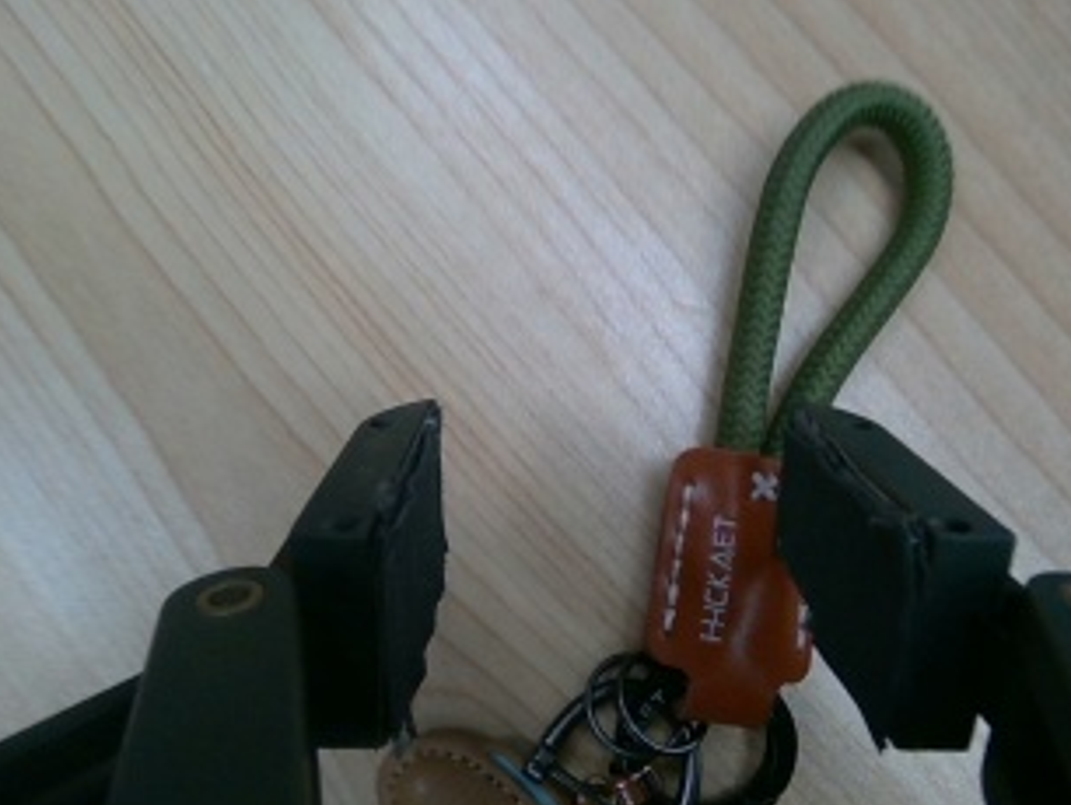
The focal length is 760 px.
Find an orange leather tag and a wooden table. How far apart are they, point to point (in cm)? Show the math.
Orange leather tag: at (719, 589), depth ~ 11.0 cm
Wooden table: at (124, 260), depth ~ 12.9 cm
Offset across the image ~ 11.0 cm
Depth offset = 12.9 - 11.0 = 1.9 cm
Distance = sqrt(offset across the image**2 + depth offset**2) = sqrt(11.0**2 + 1.9**2) = 11.2 cm
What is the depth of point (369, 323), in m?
0.128
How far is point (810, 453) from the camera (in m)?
0.085
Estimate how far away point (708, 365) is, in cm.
12.7
